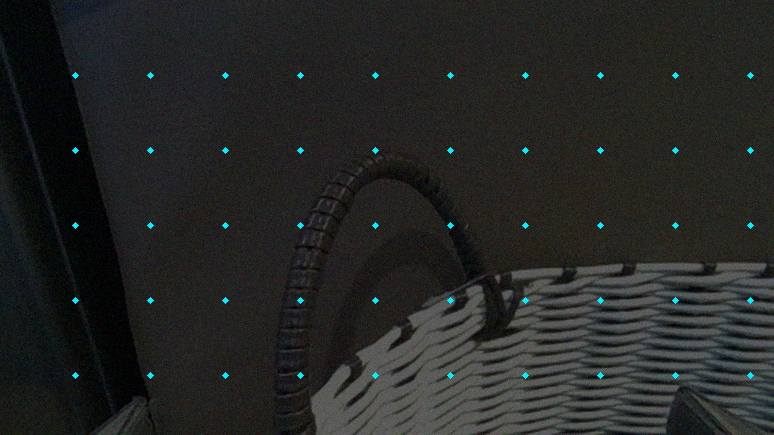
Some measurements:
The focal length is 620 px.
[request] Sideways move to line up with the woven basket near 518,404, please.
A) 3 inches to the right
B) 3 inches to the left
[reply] A
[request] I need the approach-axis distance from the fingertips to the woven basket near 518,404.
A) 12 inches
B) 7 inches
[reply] B
